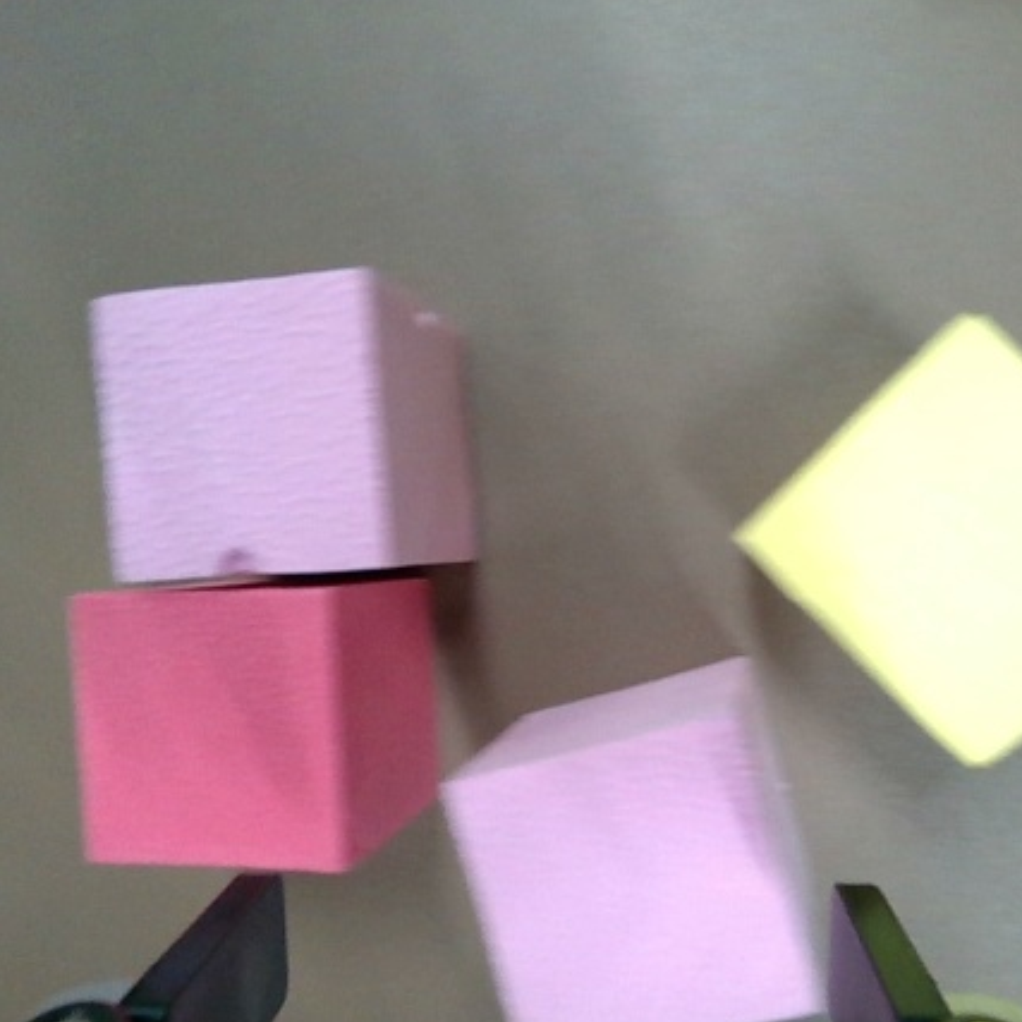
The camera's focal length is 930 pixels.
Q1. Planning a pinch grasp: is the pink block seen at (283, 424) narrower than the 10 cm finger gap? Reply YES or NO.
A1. YES

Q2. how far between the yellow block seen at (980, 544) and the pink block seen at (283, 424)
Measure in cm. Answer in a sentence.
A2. The estimated distance from the pink block seen at (283, 424) to the yellow block seen at (980, 544) is 13.6 cm.

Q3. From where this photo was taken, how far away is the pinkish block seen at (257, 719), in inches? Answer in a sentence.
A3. The camera sees the pinkish block seen at (257, 719) at a depth of 7.5 in.

